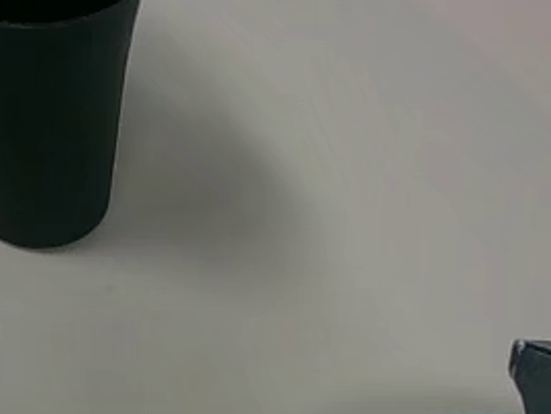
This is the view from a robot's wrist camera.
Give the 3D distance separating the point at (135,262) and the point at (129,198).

About 3.5 cm

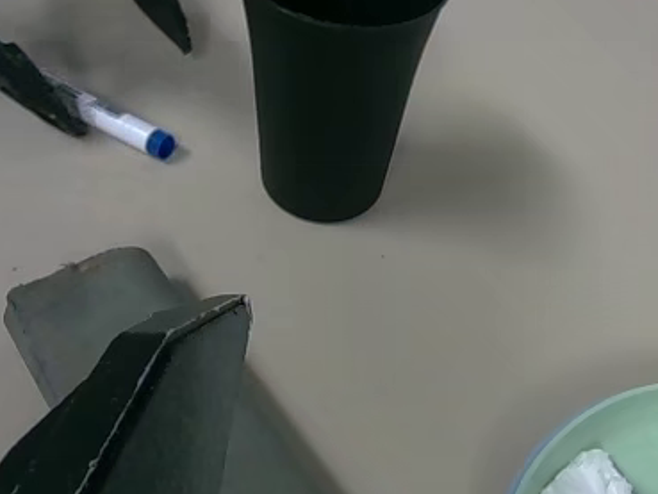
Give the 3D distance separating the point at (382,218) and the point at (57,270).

About 13.9 cm

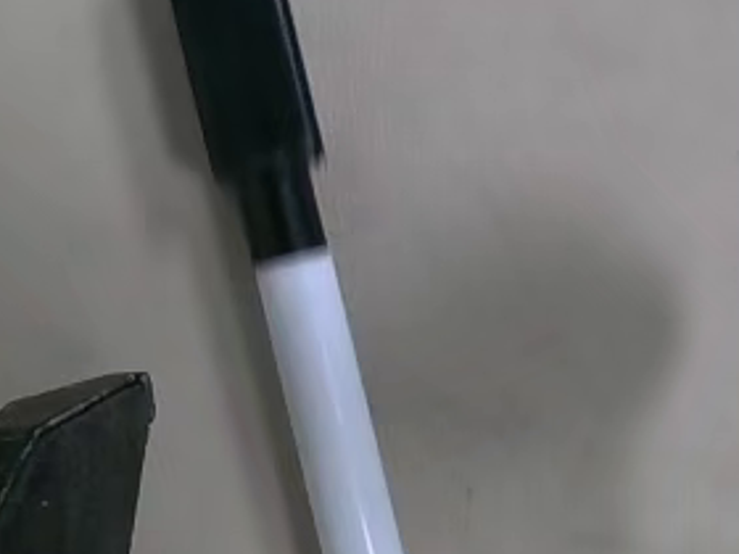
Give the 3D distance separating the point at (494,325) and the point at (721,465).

About 3.5 cm

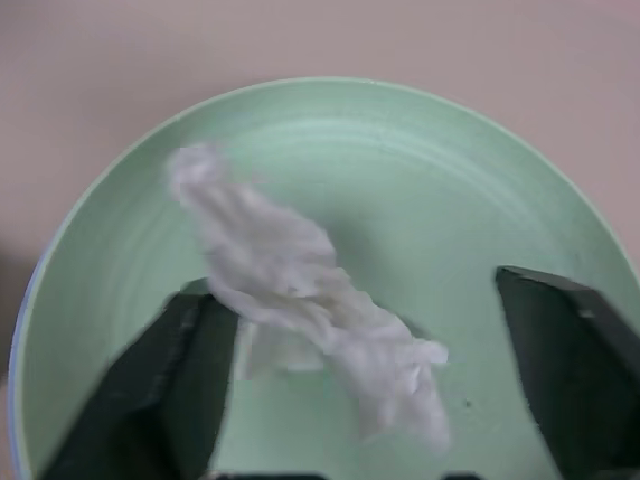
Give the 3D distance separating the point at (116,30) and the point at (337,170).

About 12.4 cm

